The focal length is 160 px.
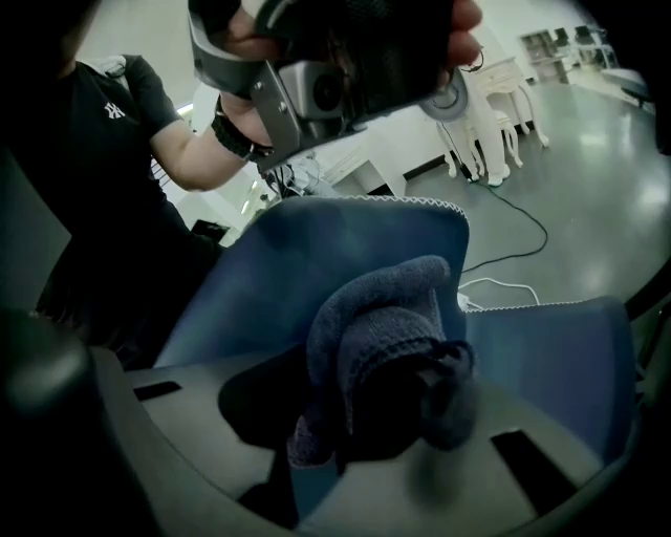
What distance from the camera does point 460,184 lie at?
106.4 centimetres

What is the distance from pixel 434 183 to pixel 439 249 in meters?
1.70

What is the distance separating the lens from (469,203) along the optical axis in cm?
90.6

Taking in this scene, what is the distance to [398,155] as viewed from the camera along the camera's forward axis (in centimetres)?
158.0

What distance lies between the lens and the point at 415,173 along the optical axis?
1.67 m

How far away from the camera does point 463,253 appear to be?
194 millimetres

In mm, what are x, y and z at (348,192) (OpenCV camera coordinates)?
(207, -989, 2039)

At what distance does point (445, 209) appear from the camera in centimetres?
16.5

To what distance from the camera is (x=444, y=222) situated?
0.556 ft

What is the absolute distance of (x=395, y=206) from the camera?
6.30 inches

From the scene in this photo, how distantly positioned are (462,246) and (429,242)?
0.237 ft

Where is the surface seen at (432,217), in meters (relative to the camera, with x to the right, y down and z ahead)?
(0.118, -0.056, 0.166)

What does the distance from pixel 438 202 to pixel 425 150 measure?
197.0cm

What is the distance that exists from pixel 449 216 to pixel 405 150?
6.443 feet
